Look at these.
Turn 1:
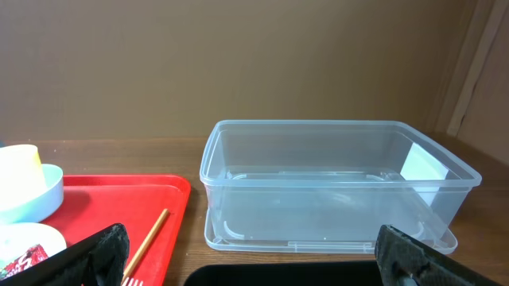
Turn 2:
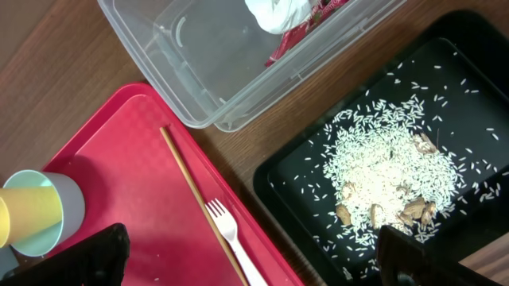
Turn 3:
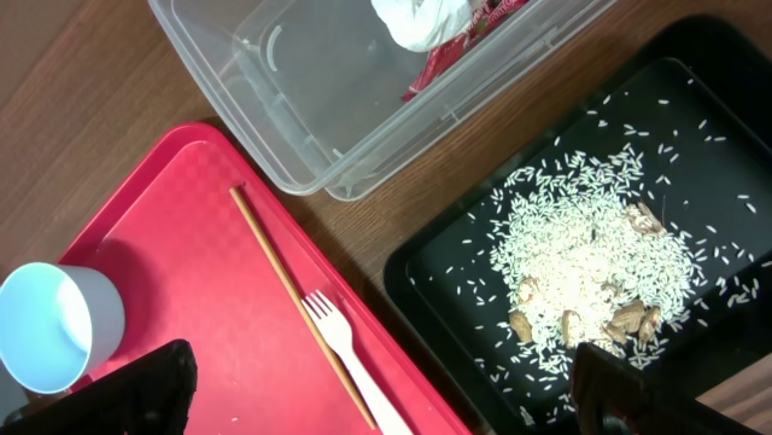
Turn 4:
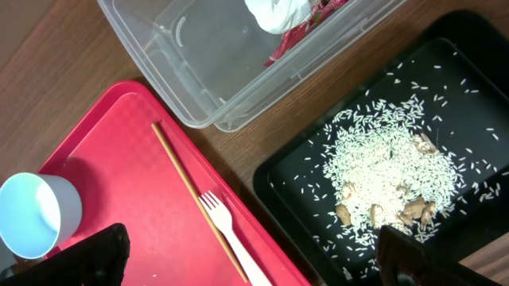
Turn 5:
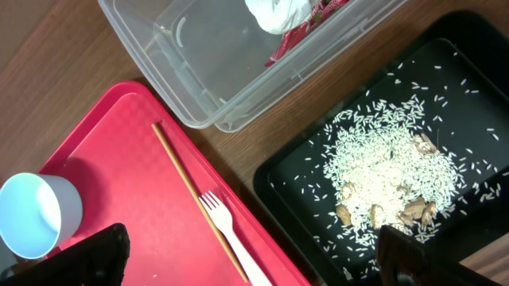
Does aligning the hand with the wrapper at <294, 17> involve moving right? yes
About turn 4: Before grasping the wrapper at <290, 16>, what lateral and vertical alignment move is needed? You'd go 0.040 m right and 0.080 m up.
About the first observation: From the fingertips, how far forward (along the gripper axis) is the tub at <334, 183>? Close to 0.158 m.
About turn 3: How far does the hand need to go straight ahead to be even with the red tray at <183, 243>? Approximately 0.258 m.
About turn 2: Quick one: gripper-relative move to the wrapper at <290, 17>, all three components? Should be 0.039 m right, 0.079 m up and 0.231 m forward.
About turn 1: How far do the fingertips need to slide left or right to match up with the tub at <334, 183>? Probably 0.086 m right.
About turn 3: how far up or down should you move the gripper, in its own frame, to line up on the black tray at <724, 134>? It's 0.012 m up.
